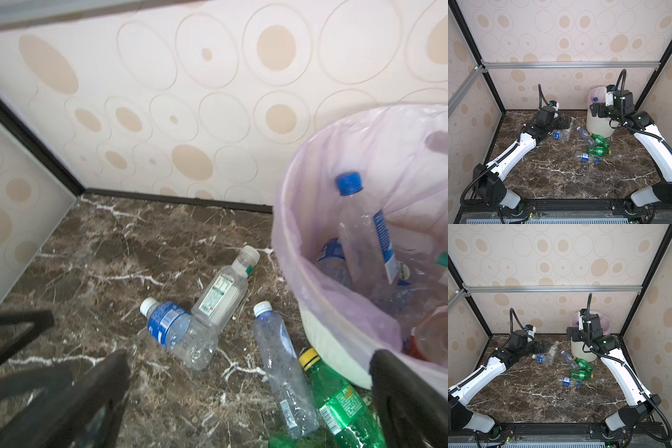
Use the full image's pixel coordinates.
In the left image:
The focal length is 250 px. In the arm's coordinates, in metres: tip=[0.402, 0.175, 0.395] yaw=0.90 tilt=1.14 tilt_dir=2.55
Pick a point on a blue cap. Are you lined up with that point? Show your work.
Blue cap: pixel (350, 184)
Going straight down, the gripper lands at: (289, 413)
Offset right in the picture ≈ 0.112 m
Offset up in the picture ≈ 0.222 m
Picture right, in the arm's axes = (cos(yaw), sin(yaw)) = (cos(0.90), sin(0.90)) = (0.622, 0.783)
Picture up, in the arm's axes = (-sin(yaw), cos(yaw)) = (-0.783, 0.622)
Move = offset right × picture right + offset up × picture up = 0.112 × (0.622, 0.783) + 0.222 × (-0.783, 0.622) = (-0.104, 0.226) m
Goal = tip + move = (0.402, 0.175) + (-0.104, 0.226) = (0.298, 0.401) m
Length of the move = √((-0.104)² + 0.226²) = 0.249 m
Lined up (within 0.02 m)? 0.249 ≥ 0.02, so no
